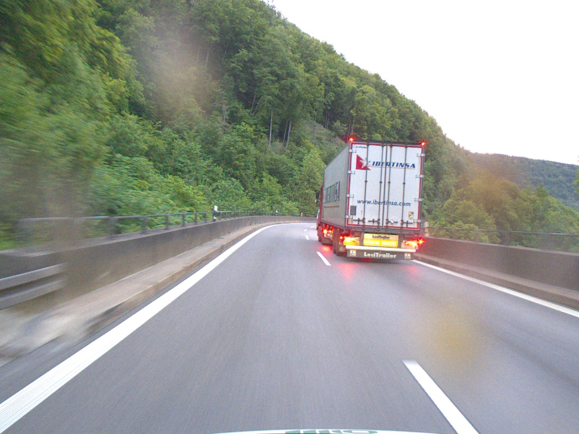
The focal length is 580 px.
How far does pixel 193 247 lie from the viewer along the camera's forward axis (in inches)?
745

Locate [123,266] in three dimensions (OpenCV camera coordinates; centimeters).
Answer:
(-307, 88, 1091)

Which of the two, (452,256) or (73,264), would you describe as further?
(452,256)

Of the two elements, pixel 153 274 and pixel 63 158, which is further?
pixel 63 158

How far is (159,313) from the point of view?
29.0ft

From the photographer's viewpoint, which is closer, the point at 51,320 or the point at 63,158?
the point at 51,320

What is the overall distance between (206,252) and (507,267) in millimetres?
8978

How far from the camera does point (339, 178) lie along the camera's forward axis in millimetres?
22428

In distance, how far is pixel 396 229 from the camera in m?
18.6

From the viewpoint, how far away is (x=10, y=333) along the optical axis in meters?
6.71

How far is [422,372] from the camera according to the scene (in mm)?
5816

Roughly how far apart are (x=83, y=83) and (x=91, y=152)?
15.9 m

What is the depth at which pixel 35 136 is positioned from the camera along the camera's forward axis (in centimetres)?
1504

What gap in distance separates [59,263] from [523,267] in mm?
11146

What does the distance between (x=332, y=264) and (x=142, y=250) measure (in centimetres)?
753

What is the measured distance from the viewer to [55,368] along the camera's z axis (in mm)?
5674

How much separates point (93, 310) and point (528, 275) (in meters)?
10.5

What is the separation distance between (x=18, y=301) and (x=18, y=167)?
349 inches

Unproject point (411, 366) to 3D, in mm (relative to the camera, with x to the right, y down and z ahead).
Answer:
(1259, 1470, 6018)

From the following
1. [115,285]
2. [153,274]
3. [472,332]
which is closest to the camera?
[472,332]

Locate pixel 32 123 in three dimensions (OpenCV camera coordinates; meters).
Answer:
(-6.68, -2.33, 15.30)

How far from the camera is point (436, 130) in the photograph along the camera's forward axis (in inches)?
726

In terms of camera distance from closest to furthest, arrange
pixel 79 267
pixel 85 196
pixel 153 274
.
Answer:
pixel 79 267 < pixel 153 274 < pixel 85 196
